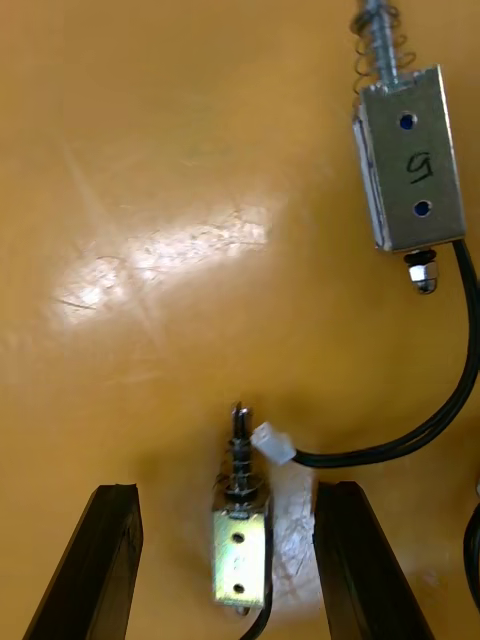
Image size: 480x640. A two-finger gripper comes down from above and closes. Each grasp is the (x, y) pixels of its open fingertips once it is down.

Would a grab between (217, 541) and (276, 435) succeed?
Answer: No

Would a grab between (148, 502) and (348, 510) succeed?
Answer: Yes

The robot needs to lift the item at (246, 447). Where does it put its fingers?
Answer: [[177, 485], [317, 496]]

